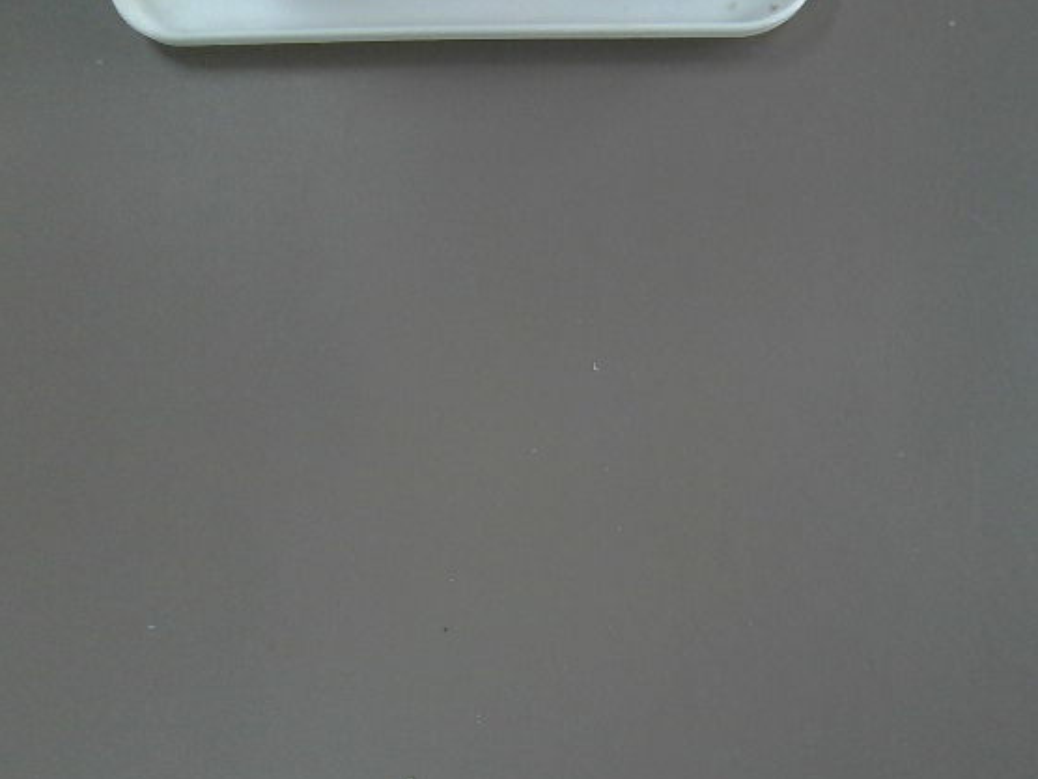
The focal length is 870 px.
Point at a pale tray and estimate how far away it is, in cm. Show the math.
Location: (465, 2)
Edge pixels: (114, 7), (801, 7)
Apparent span = 801 - 114 = 687 px
Physical span ≈ 29.6 cm
Depth = focal length * physical span / apparent span = 870 * 29.6 / 687 = 37.5 cm
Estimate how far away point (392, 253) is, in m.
0.367
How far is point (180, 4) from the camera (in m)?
0.381
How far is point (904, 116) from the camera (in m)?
0.355
